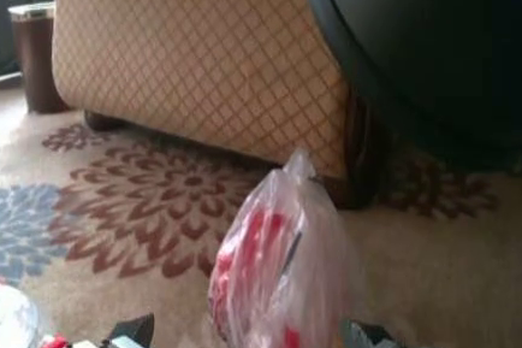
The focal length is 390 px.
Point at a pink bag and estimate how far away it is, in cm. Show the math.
Pixel: (277, 265)
Edge pixels: (211, 311), (348, 239)
Apparent size = √((348 - 211)² + (311 - 239)²) = 155 px
Actual size ≈ 13.4 cm
Distance from the camera = focal length · actual size / apparent size = 390 · 13.4 / 155 = 33.7 cm
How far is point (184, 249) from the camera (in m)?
0.588
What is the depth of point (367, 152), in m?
0.615
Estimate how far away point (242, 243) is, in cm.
34.3
